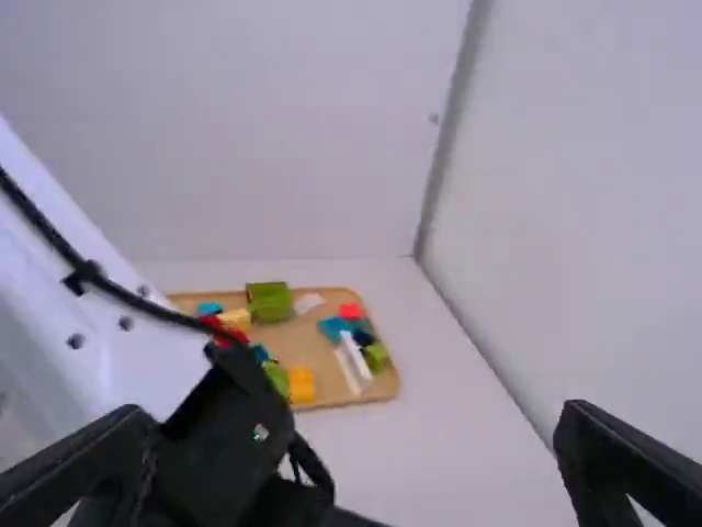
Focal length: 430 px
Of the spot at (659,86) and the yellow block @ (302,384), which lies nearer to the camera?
The spot at (659,86).
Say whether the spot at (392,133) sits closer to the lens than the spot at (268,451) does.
No.
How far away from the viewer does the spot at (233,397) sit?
188 mm.
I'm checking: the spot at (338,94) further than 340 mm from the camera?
Yes.
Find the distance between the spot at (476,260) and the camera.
786 mm.
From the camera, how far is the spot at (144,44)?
646 mm.
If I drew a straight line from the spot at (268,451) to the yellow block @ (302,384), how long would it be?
396 mm.
